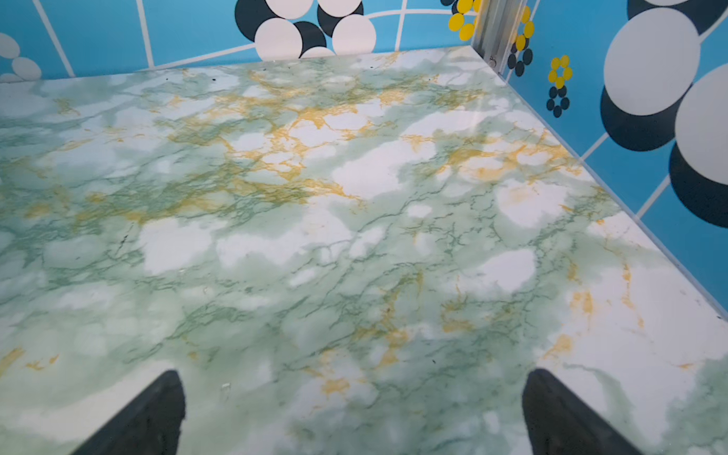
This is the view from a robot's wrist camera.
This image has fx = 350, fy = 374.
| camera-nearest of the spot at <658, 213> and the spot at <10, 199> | The spot at <10, 199>. |
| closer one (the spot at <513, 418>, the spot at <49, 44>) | The spot at <513, 418>. |
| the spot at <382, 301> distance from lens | 20.9 centimeters. |
